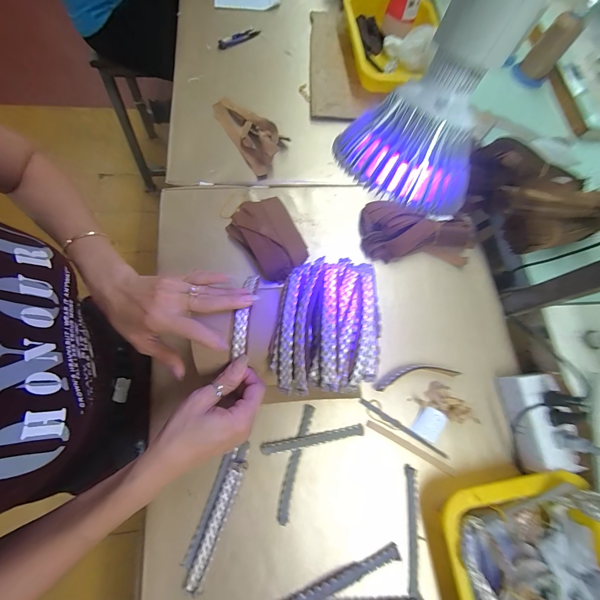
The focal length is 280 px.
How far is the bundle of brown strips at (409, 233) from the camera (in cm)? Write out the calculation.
Endpoints: (358, 221), (473, 245)
True span ≈ 18.5 cm
Span in pixels = √((473 - 358)² + (245 - 221)²) = 117 px
Distance from the camera = focal length · true span / span in pixels = 280 · 18.5 / 117 = 44.3 cm
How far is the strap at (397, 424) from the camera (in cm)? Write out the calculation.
Endpoints: (359, 400), (447, 458)
True span ≈ 14.4 cm
Span in pixels = √((447 - 359)² + (458 - 400)²) = 105 px
Distance from the camera = focal length · true span / span in pixels = 280 · 14.4 / 105 = 38.4 cm
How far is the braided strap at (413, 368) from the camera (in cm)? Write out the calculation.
Endpoints: (373, 388), (458, 371)
True span ≈ 12.4 cm
Span in pixels = √((458 - 373)² + (388 - 371)²) = 87 px
Distance from the camera = focal length · true span / span in pixels = 280 · 12.4 / 87 = 39.9 cm
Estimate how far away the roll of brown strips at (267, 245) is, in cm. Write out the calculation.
Endpoints: (243, 202), (295, 267)
True span ≈ 13.0 cm
Span in pixels = √((295 - 243)² + (267 - 202)²) = 83 px
Distance from the camera = focal length · true span / span in pixels = 280 · 13.0 / 83 = 43.9 cm
